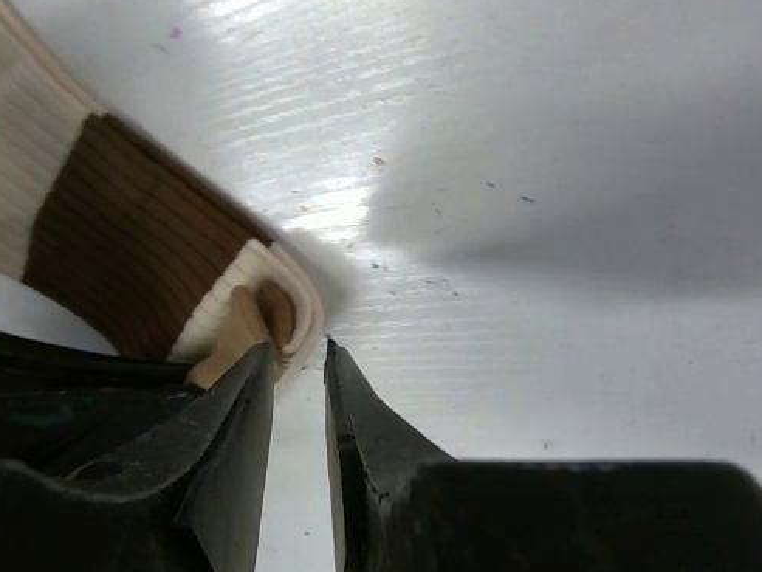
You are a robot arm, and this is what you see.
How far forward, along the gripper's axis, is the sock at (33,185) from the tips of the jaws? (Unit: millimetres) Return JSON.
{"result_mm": 76}
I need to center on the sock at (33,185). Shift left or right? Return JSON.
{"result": "left"}
